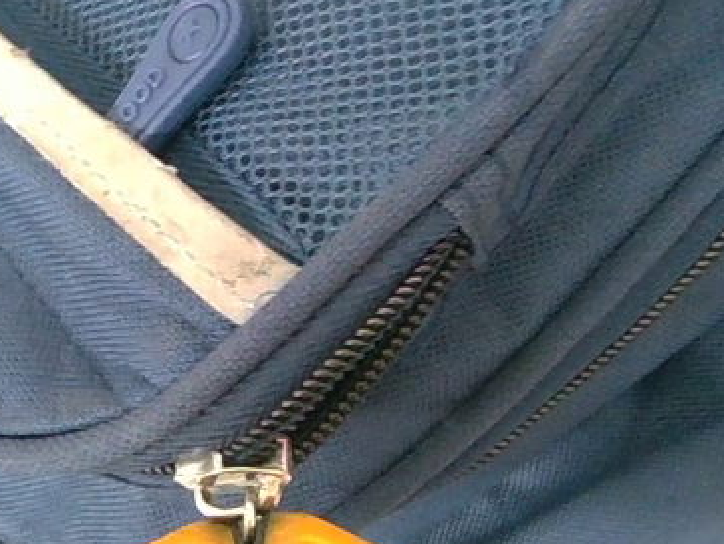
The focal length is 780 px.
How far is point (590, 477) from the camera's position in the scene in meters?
0.150

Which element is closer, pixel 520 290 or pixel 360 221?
pixel 360 221

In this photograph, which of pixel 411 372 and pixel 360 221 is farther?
pixel 411 372

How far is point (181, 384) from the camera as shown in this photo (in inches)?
3.27

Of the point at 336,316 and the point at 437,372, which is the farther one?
the point at 437,372

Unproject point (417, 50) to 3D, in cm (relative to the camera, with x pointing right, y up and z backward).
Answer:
(0.6, 2.5, -9.0)

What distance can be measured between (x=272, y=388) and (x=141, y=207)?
0.088ft

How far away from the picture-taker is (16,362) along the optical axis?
97 mm

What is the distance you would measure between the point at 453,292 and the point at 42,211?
0.175 ft

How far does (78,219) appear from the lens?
0.304 ft

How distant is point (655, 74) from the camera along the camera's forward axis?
0.100 meters

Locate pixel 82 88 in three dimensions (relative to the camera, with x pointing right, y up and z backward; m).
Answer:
(-0.037, 0.025, -0.100)

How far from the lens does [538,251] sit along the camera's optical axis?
0.339 feet

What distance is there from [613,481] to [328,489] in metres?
0.066

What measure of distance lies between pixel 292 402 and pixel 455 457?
0.038m

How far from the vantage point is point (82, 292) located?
0.092m

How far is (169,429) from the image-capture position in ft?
0.276

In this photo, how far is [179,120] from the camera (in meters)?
0.095

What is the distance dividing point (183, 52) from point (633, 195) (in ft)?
0.194

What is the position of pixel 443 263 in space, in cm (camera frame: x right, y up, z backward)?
(0.9, 0.1, -8.9)
